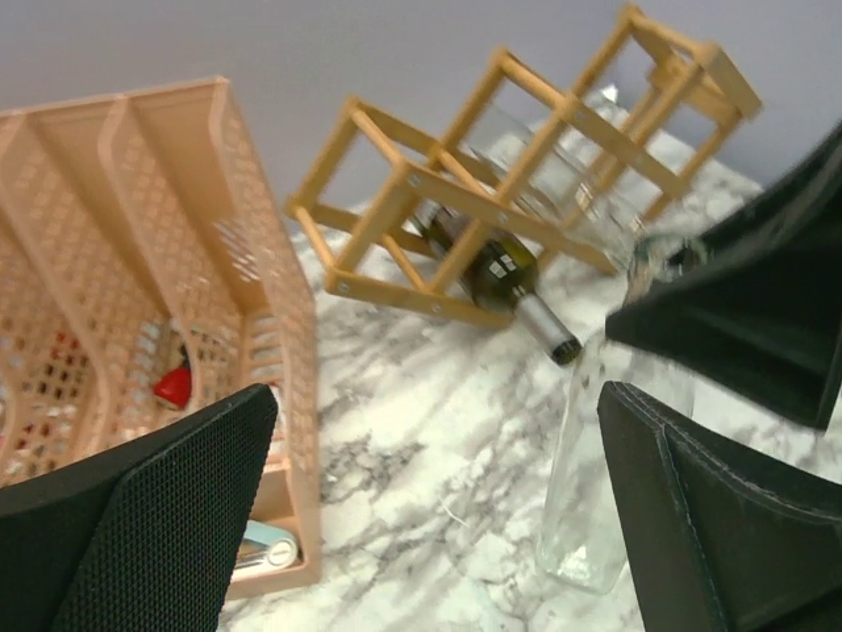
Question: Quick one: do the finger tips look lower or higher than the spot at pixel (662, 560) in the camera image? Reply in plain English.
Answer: The finger tips are higher in the camera image.

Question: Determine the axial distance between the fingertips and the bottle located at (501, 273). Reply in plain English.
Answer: 0.301 meters.

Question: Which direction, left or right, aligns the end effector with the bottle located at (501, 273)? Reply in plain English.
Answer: Easy: right.

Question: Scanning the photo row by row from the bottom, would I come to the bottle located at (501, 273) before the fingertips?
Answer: No.

